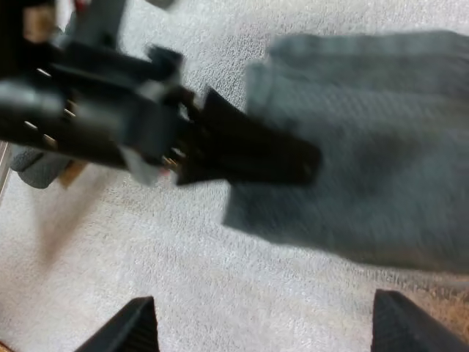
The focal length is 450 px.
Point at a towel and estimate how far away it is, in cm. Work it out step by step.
Position in the image: (366, 169)
Opposite edges: (345, 35), (345, 258)
Size in pixels = 258 − 35 = 223 px
Physical size ≈ 16.9 cm
Distance = focal length × physical size ÷ size in pixels = 450 × 16.9 ÷ 223 = 34.1 cm
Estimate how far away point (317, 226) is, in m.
0.328
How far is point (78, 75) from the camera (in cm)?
22.0
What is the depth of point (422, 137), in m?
0.295
